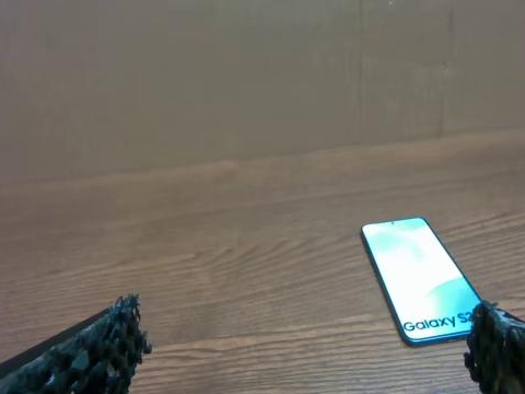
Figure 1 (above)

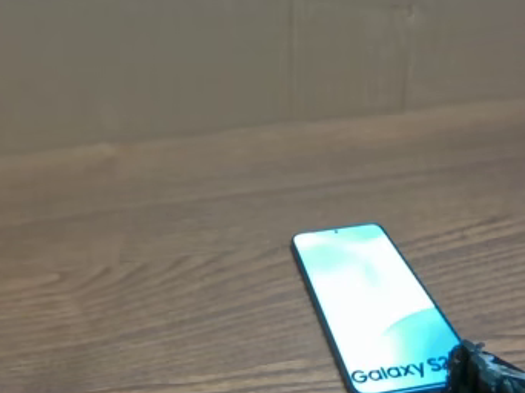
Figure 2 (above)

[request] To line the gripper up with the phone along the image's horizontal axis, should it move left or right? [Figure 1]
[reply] right
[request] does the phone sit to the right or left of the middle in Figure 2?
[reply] right
